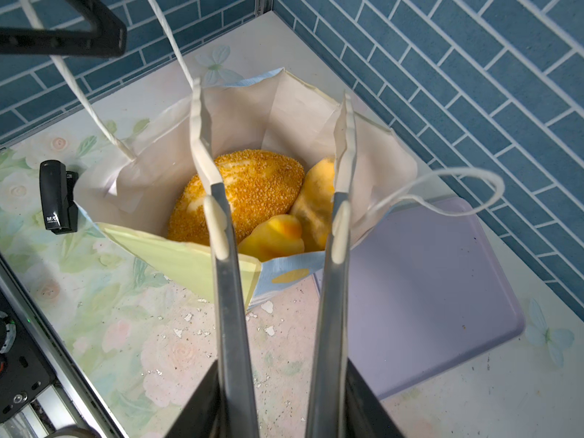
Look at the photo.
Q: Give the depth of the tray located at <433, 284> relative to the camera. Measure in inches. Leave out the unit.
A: 18.9
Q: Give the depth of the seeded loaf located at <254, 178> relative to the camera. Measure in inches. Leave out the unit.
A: 9.0
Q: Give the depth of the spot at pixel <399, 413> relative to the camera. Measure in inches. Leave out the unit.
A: 15.6
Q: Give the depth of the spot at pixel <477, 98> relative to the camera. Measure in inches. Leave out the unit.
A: 17.8
